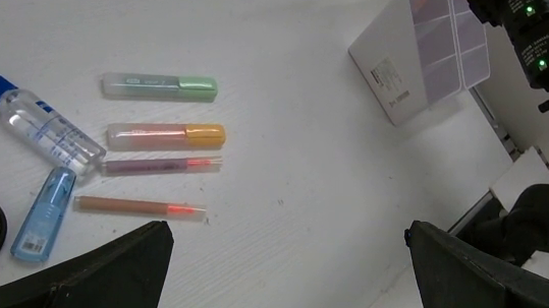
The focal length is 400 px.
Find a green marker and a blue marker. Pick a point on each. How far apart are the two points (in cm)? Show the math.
Green marker: pixel (197, 88), depth ≈ 43.6 cm
Blue marker: pixel (36, 236), depth ≈ 32.0 cm
Gap across the image ≈ 17.8 cm
Depth gap = 43.6 - 32.0 = 11.6 cm
Total distance = √(gap across the image² + depth gap²) = √(17.8² + 11.6²) = 21.2 cm
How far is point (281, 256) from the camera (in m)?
0.438
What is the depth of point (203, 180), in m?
0.420
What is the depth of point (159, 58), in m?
0.439
